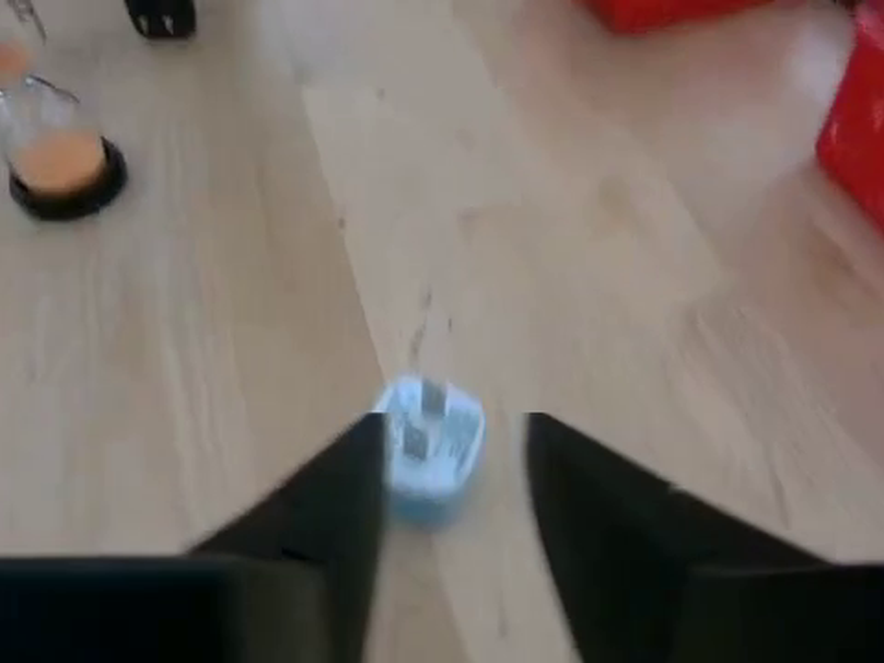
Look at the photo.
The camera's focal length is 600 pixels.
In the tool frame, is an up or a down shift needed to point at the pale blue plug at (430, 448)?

down

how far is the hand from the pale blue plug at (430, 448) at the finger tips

58 mm

